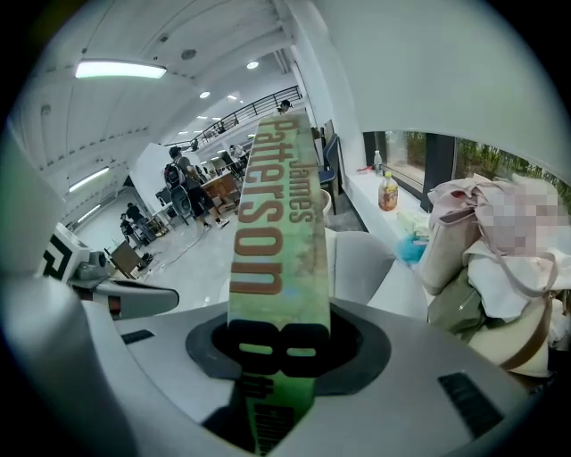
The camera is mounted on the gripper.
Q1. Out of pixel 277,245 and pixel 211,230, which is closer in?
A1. Pixel 277,245 and pixel 211,230 differ in depth, and the closer of them is pixel 277,245.

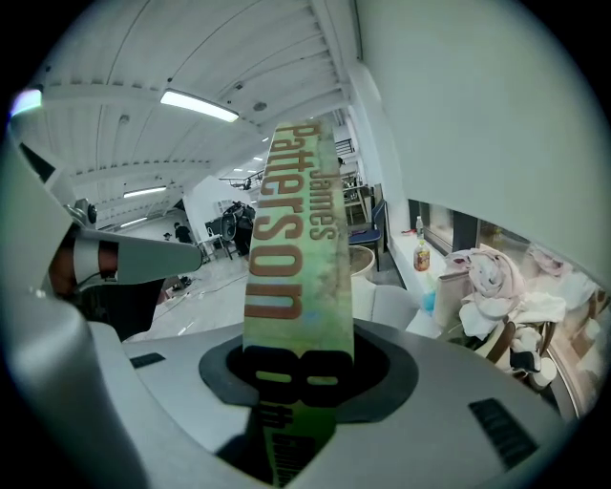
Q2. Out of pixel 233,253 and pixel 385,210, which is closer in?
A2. Pixel 233,253 and pixel 385,210 differ in depth, and the closer of them is pixel 385,210.

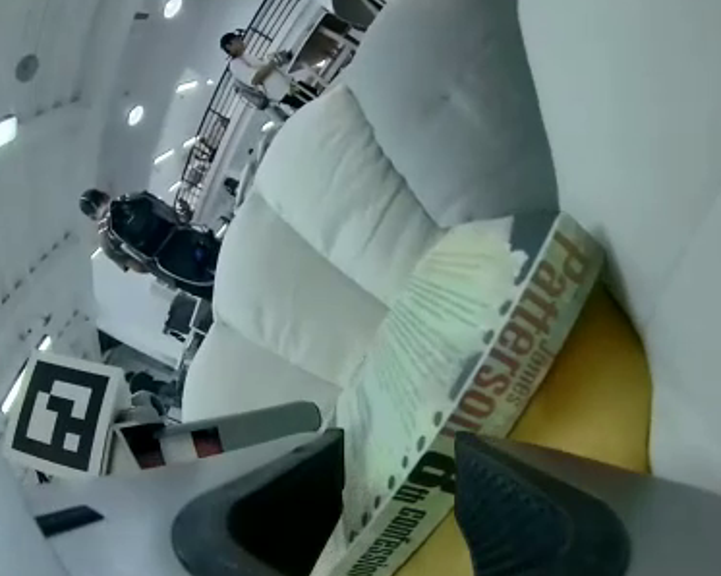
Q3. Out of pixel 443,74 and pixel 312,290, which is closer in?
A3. Pixel 443,74 and pixel 312,290 differ in depth, and the closer of them is pixel 443,74.

